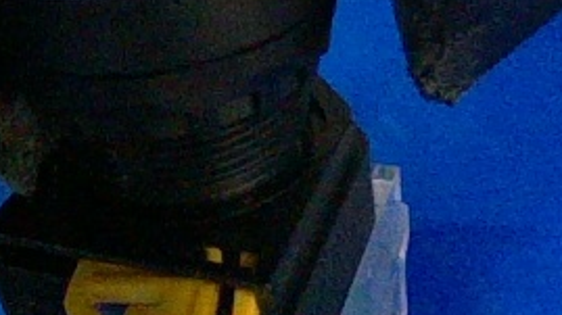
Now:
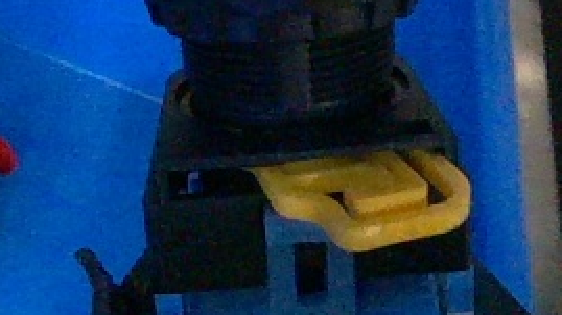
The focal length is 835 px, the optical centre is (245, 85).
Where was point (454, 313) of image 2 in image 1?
on the gripper
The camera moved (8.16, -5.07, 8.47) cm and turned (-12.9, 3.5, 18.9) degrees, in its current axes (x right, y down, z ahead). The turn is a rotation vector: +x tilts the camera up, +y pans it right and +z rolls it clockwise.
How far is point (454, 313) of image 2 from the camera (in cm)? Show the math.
Same point in image 1: it moves with the camera, so can't triangulate
Depth by eye ≈ 8.3 cm
